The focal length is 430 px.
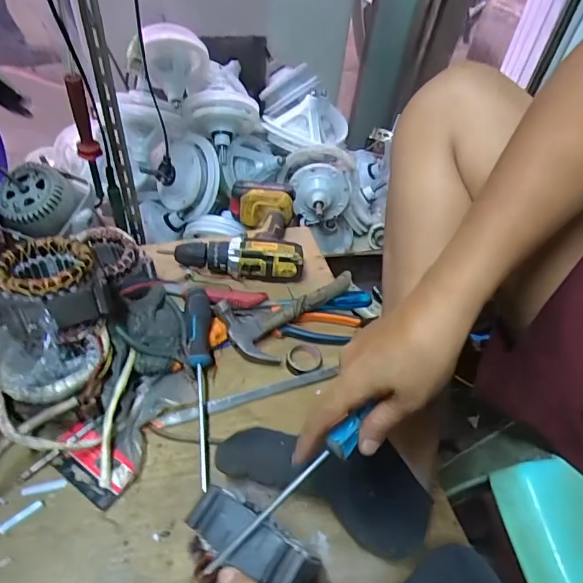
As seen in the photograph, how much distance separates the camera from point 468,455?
553 mm

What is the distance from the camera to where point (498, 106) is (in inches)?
15.47

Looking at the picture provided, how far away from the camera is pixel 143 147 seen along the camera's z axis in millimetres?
802

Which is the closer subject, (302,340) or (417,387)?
(417,387)

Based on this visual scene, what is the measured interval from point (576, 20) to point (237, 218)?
2.154 feet

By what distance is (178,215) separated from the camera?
821mm

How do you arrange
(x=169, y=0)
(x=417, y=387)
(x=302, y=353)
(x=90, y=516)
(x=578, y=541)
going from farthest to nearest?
(x=169, y=0)
(x=302, y=353)
(x=90, y=516)
(x=578, y=541)
(x=417, y=387)

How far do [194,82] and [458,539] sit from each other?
800 mm

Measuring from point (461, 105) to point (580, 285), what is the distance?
0.627 feet

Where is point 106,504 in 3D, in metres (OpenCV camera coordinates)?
(-0.184, 0.212, 0.430)

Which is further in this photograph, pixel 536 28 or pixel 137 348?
pixel 536 28

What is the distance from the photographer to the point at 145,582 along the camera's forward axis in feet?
1.291

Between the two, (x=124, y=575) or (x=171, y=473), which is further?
(x=171, y=473)

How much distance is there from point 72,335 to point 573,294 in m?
0.505

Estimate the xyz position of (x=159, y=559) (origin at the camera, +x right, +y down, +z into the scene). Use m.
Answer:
(-0.125, 0.254, 0.408)

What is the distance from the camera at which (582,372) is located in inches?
14.78

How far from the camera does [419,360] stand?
0.275 meters

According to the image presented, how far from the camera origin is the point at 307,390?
1.793 feet

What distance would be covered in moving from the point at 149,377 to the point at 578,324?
45.3 cm

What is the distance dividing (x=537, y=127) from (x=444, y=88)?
0.450ft

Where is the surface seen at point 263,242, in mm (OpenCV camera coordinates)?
(-43, -74, 653)

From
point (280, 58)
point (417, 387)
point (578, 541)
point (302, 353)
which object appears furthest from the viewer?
point (280, 58)

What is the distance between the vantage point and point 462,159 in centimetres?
40.3
